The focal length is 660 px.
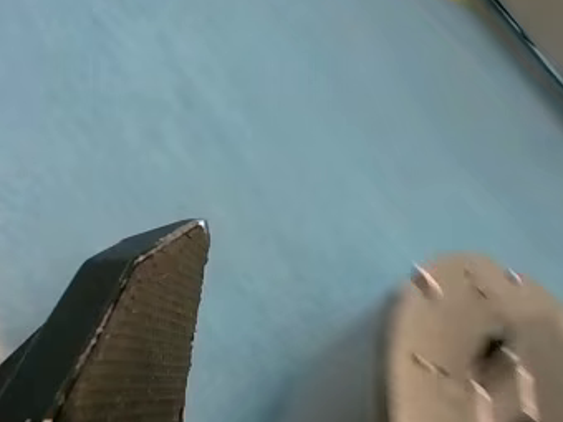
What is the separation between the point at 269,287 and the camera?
0.184 metres

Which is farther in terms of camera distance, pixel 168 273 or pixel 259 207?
pixel 259 207

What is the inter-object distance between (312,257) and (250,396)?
5.9 cm

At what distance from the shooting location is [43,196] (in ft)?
0.520

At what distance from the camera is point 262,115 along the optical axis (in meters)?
0.234

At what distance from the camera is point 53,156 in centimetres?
16.7

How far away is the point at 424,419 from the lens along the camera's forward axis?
105mm

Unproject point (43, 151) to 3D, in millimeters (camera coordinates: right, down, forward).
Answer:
(-58, -15, 166)

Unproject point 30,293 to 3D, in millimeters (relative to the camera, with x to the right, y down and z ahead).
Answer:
(-51, 17, 142)

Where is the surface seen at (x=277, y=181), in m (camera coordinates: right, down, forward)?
(-0.001, -0.010, 0.216)

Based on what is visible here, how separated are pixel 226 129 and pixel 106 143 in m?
0.046

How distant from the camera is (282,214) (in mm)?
208

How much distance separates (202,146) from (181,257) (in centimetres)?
11.1

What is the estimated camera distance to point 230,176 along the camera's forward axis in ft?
0.669

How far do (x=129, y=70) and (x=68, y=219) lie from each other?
0.213ft

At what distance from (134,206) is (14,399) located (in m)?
0.110

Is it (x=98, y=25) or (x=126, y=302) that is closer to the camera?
(x=126, y=302)

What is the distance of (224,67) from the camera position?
23.7 cm

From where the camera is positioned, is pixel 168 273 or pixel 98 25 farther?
pixel 98 25

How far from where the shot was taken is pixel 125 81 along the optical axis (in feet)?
0.659

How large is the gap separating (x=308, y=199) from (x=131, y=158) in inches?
2.52
